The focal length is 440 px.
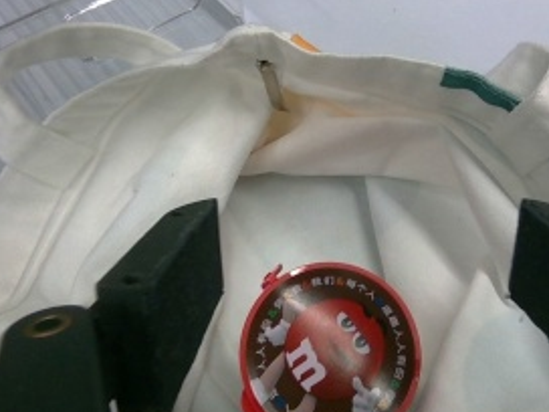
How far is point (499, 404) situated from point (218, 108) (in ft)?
0.571

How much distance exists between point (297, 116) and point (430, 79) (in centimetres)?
7.4

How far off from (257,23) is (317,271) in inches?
9.05

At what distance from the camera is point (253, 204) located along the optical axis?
25.5cm

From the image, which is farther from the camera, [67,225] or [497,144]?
[67,225]

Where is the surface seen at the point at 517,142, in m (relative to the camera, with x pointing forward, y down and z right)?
(0.161, -0.025, 0.095)

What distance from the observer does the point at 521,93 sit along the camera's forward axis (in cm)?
16.0

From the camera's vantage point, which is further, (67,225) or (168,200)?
(67,225)

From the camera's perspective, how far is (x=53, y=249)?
22.7cm

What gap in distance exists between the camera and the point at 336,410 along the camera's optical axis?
141 millimetres

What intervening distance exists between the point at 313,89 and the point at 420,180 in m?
0.074

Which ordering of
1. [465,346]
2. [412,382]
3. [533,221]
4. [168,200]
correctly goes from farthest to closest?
[168,200]
[465,346]
[412,382]
[533,221]

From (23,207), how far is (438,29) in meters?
0.294

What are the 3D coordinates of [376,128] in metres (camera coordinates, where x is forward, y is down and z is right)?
(0.205, -0.037, 0.049)

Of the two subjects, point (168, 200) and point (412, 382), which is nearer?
point (412, 382)

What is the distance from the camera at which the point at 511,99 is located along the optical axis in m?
0.153

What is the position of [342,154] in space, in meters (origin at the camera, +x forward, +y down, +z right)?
(0.225, -0.027, 0.036)

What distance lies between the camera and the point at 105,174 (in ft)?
0.756

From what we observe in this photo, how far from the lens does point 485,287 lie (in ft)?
0.598

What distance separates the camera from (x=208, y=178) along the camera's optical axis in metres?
0.199

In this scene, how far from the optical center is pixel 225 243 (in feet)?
0.806

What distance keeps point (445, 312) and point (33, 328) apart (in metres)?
0.171

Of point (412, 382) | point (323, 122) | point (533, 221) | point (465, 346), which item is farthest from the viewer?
point (323, 122)
